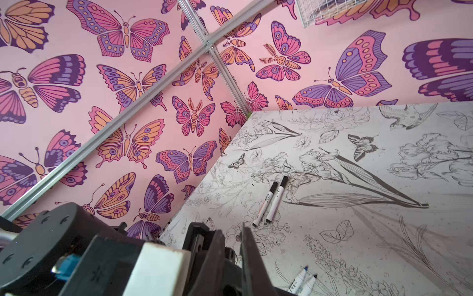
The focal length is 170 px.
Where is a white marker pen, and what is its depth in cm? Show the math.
Position in the image: (275, 183)
Edge pixels: (254, 226), (276, 182)
Size in the image = √((276 − 254)² + (226 − 182)²) = 49 px
Real size ≈ 13.6 cm
Distance from the camera = focal length × real size / size in the image = 170 × 13.6 / 49 = 47.2 cm
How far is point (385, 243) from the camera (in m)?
0.300
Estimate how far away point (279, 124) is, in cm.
69.9
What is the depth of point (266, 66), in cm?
67.4
